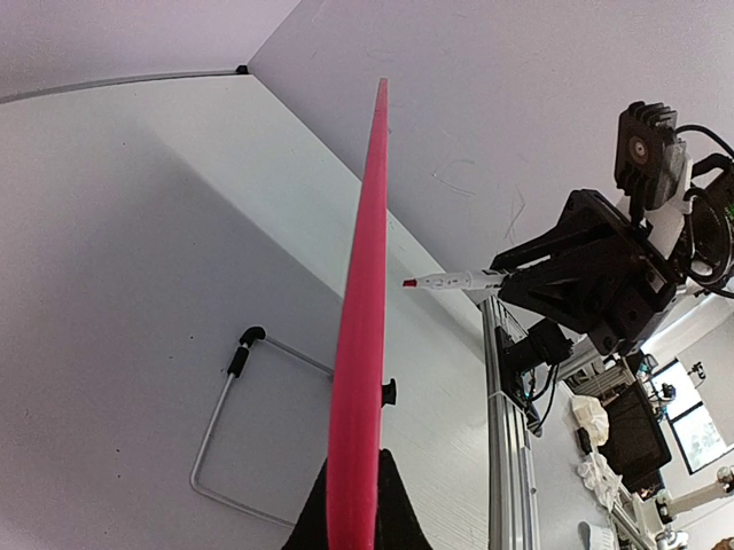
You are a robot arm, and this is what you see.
finger alignment to the red strip near [365, 332] = 2 mm to the right, 53 mm up
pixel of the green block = green block not visible
